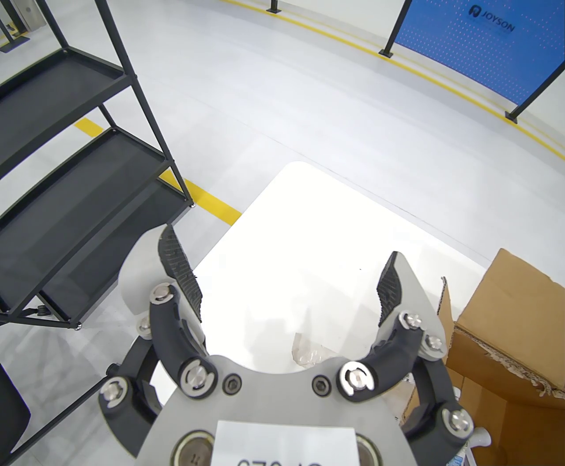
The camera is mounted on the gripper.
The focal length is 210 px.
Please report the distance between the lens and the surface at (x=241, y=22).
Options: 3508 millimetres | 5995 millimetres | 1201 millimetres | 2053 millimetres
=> 2053 millimetres
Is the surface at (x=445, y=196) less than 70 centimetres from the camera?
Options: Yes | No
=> No
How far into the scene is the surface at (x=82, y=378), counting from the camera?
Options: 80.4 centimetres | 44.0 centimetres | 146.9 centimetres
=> 80.4 centimetres
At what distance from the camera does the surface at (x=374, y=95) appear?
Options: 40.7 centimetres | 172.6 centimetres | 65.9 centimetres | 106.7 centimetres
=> 172.6 centimetres
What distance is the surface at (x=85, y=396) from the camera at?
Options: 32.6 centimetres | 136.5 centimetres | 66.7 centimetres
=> 66.7 centimetres
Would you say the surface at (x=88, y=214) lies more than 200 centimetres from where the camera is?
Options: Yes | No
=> No
